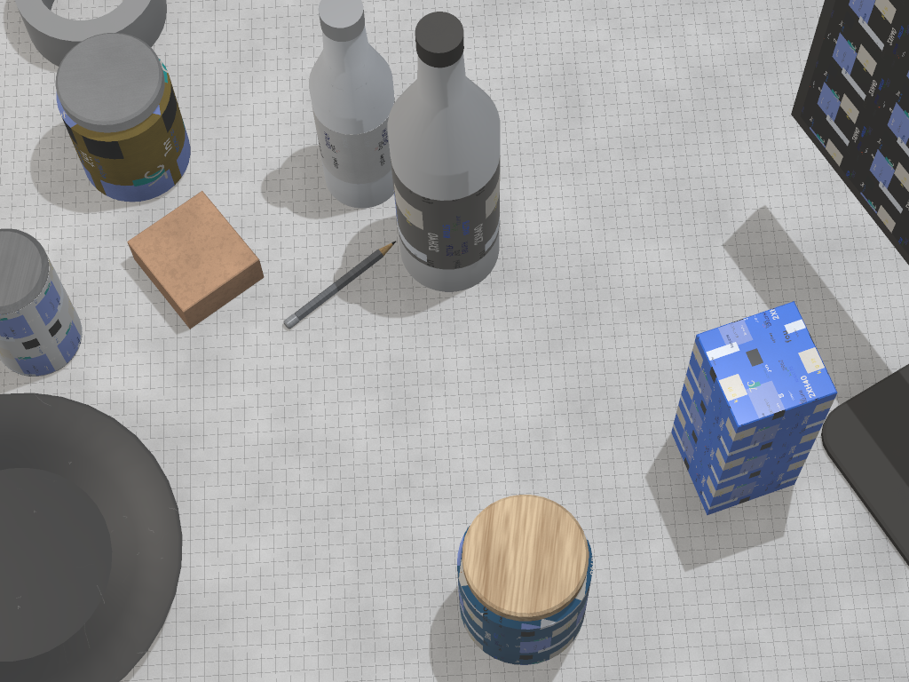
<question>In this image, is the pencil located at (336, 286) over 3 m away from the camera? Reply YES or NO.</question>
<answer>NO</answer>
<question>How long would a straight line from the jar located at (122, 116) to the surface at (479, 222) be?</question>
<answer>0.27 m</answer>
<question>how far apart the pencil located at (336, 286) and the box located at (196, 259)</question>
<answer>0.11 m</answer>
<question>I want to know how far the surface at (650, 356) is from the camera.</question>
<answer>1.37 m</answer>
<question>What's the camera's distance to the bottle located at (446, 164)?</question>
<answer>1.22 m</answer>
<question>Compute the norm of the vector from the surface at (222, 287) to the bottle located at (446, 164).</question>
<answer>0.24 m</answer>
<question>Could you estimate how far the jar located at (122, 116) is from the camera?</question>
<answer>1.32 m</answer>
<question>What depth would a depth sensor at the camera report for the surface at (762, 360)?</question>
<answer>1.17 m</answer>
